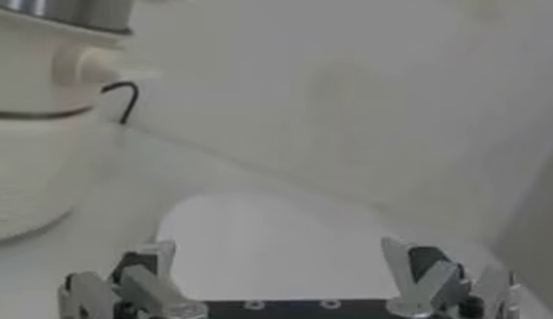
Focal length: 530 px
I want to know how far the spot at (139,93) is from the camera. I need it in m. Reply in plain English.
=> The camera is separated from the spot at (139,93) by 0.709 m.
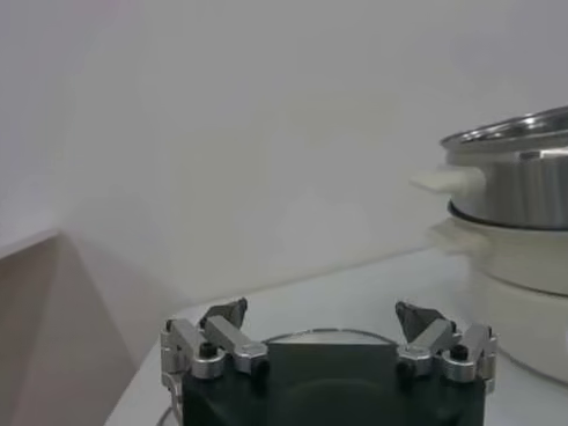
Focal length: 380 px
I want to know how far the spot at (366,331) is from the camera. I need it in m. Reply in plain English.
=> The camera is separated from the spot at (366,331) by 0.491 m.
